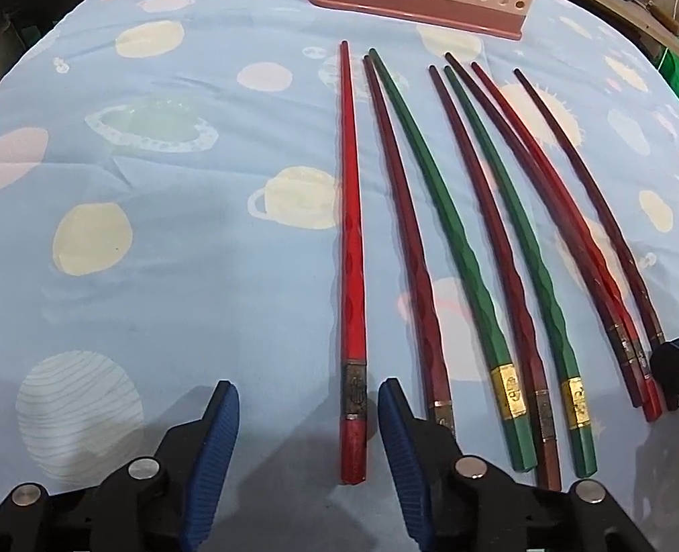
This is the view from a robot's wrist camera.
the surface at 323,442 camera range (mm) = 121
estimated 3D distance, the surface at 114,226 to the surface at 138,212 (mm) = 11
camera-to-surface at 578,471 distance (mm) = 126
